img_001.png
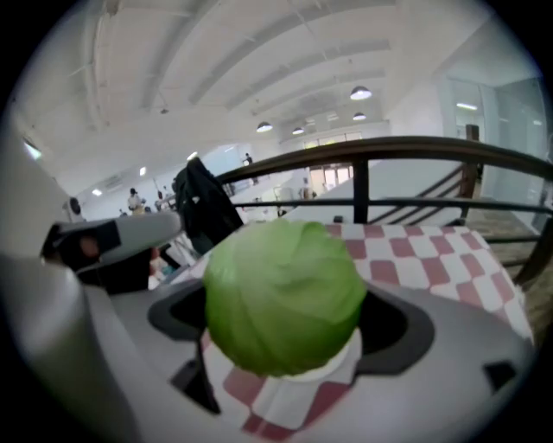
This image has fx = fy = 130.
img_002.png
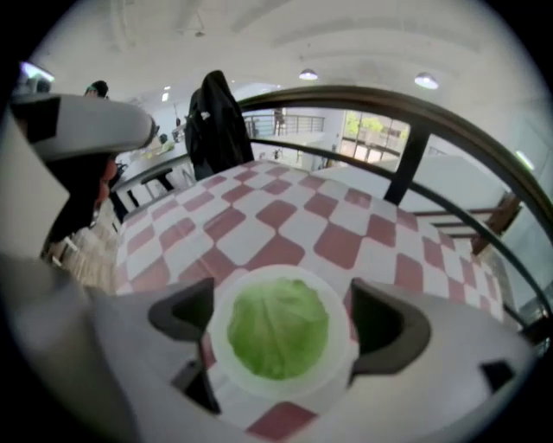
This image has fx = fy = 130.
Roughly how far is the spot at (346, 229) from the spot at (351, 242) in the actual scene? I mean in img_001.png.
around 0.070 m
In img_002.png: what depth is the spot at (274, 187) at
around 0.349 m
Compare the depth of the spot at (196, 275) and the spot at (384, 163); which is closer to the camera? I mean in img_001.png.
the spot at (196, 275)
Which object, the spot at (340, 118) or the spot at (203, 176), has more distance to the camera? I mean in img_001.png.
the spot at (340, 118)
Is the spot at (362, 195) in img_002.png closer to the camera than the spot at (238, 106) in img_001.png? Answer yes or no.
yes
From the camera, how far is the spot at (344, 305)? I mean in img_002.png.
around 0.139 m
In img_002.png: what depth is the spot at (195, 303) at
around 0.052 m
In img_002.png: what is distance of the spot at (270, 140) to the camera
around 0.601 m
